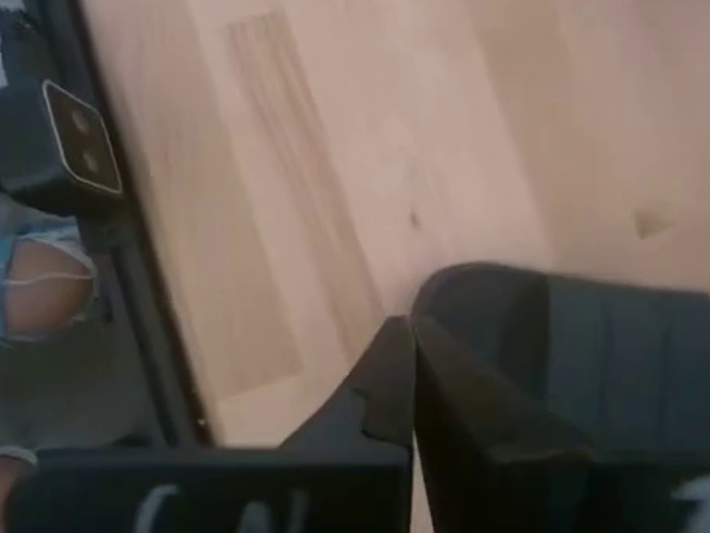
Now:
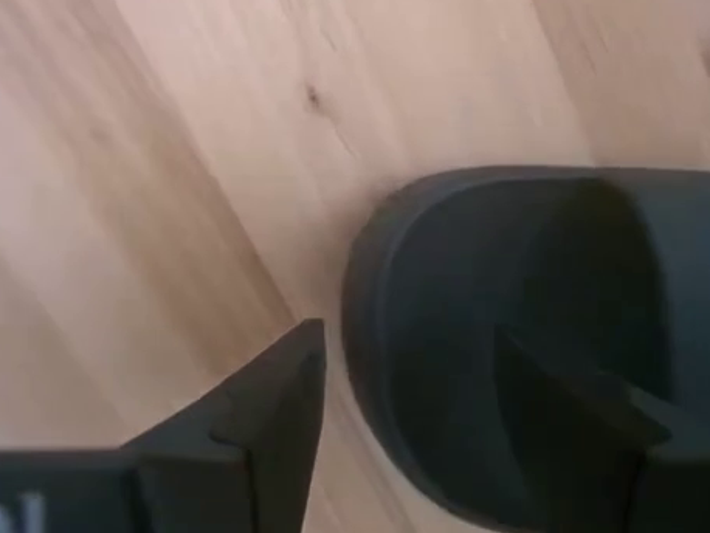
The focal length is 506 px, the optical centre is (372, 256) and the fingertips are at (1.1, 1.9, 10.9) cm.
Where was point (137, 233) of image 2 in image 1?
[326, 273]
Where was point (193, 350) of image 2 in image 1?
[338, 334]
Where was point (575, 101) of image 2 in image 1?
[550, 236]
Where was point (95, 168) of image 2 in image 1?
[312, 231]
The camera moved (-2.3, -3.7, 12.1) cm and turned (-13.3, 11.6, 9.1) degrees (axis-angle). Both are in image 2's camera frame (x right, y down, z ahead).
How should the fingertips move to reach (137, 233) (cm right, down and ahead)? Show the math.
Same point in image 1: (326, 273)
Lens distortion: small
Corrected for the turn = (326, 273) rotated by (13.3, -11.6, -9.1) degrees = (211, 169)
Parallax in x = 211 - 137 = 74 px
Pixels from centre = 211 - 372 = -161 px
Depth = (focal length * move right - pixels from centre * move ahead) / parallax = (506 * (-2.3) - (-161) * 12.1) / 74 = (-1163.8 - (-1948.1)) / 74 = 784.3 / 74 = 10.6 cm
Right of the camera = (x - centre x) * depth / focal length = (137 - 372) * 10.6 / 506 = -4.9 cm
Down from the camera = (y - centre y) * depth / focal length = (233 - 256) * 10.6 / 506 = -0.5 cm
From the fingertips = (right, down, depth) - fingertips = (-4.9, -0.5, 10.6) - (1.1, 1.9, 10.9) = (-6.0, -2.4, -0.3) cm
If I closed now, would that point be between the fingertips? no
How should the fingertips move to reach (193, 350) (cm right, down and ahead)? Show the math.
Same point in image 1: (338, 334)
Lens distortion: small
Corrected for the turn = (338, 334) rotated by (13.3, -11.6, -9.1) degrees = (237, 229)
Parallax in y = 229 - 350 = -121 px
Pixels from centre = 229 - 256 = -27 px
Depth = (focal length * move down - pixels from centre * move ahead) / parallax = (506 * (-3.7) - (-27) * 12.1) / (-121) = (-1872.2 - (-326.7)) / (-121) = -1545.5 / (-121) = 12.8 cm
Right of the camera = (x - centre x) * depth / focal length = (193 - 372) * 12.8 / 506 = -4.5 cm
Down from the camera = (y - centre y) * depth / focal length = (350 - 256) * 12.8 / 506 = 2.4 cm
From the fingertips = (right, down, depth) - fingertips = (-4.5, 2.4, 12.8) - (1.1, 1.9, 10.9) = (-5.6, 0.5, 1.9) cm
If I closed now, would that point be between the fingertips? no
